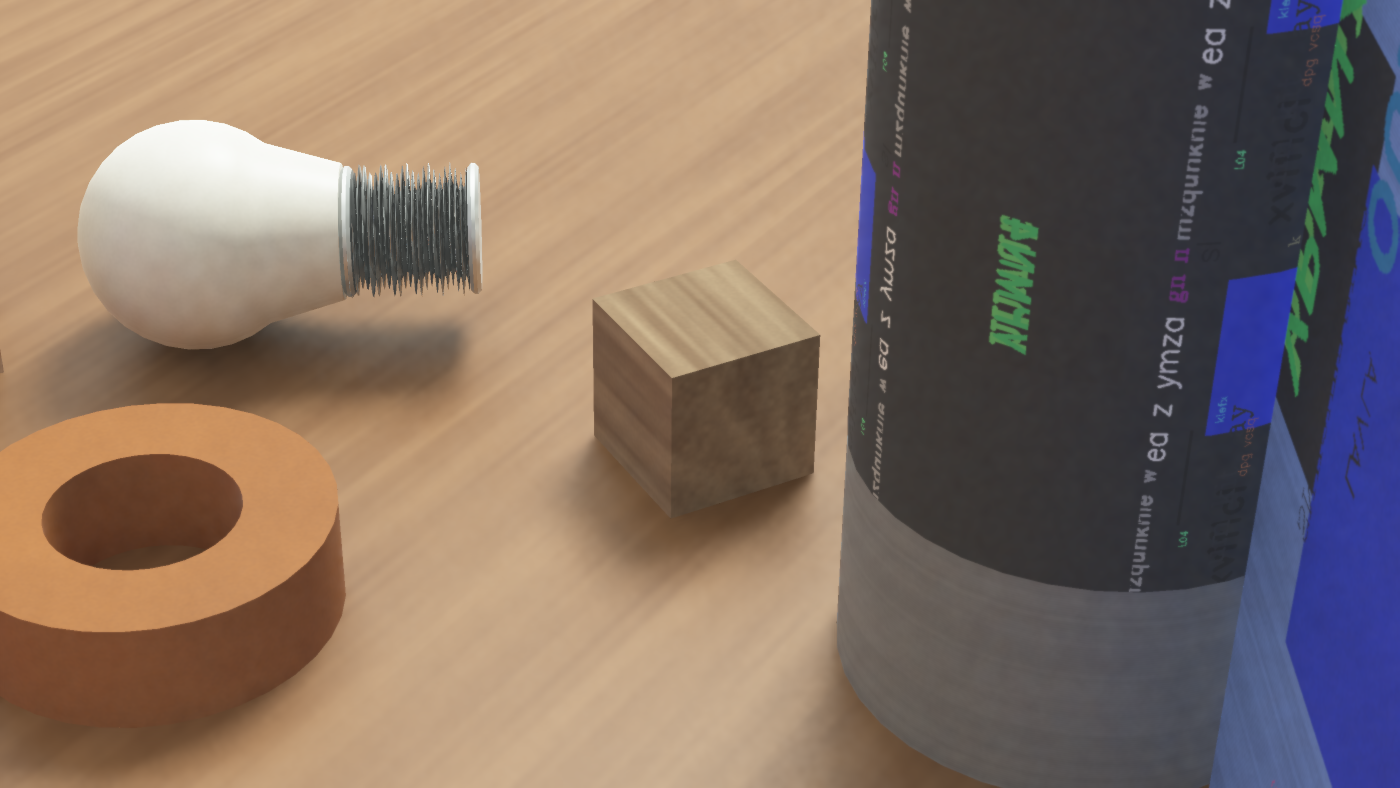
Input: From the camera, how far is the block at (705, 386)?
Output: Roughly 42.0 cm
Input: In this image, which is closer: the point at (1203, 530) or the point at (746, 415)?
Output: The point at (1203, 530)
Input: Say the depth of the point at (358, 88).
Output: Roughly 57.0 cm
Input: What's the distance from my viewpoint to the bulb at (259, 233)?
Output: Roughly 45.2 cm
Input: What's the depth of the point at (498, 679) in this frame?
Output: Roughly 39.4 cm
